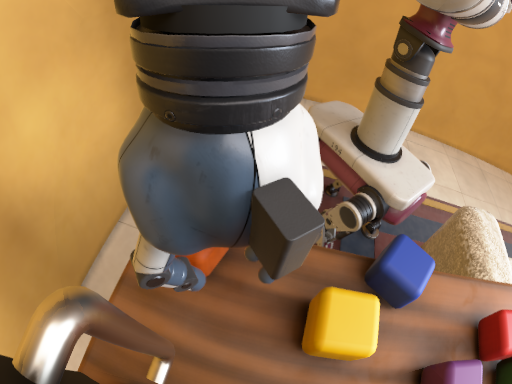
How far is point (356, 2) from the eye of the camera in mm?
1356

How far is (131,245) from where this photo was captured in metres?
1.081

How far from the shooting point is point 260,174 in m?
0.079

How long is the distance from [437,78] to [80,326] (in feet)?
7.553

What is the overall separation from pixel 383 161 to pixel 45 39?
1101 millimetres

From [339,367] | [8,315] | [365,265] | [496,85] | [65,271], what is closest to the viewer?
[339,367]

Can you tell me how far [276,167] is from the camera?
0.081 metres

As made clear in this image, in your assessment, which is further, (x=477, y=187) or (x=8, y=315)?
(x=477, y=187)

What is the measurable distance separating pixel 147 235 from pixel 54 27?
0.845 meters

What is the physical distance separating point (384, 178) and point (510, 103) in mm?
2100

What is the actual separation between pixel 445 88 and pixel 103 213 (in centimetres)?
247.6

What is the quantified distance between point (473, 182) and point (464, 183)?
15.4 cm

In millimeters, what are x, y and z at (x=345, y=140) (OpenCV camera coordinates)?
(294, -169, 798)

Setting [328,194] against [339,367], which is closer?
[339,367]

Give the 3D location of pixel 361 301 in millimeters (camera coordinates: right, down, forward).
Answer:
(91, 94, 195)

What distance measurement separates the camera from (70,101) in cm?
67.3

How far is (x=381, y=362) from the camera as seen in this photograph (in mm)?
198

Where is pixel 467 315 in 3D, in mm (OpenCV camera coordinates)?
(273, 159, 225)

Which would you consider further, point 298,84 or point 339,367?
point 339,367

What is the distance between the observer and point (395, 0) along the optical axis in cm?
124.6

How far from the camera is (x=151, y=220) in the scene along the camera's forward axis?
91mm

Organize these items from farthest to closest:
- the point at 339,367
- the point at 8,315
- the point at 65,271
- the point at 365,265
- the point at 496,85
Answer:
the point at 496,85
the point at 65,271
the point at 8,315
the point at 365,265
the point at 339,367

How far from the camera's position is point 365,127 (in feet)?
2.414
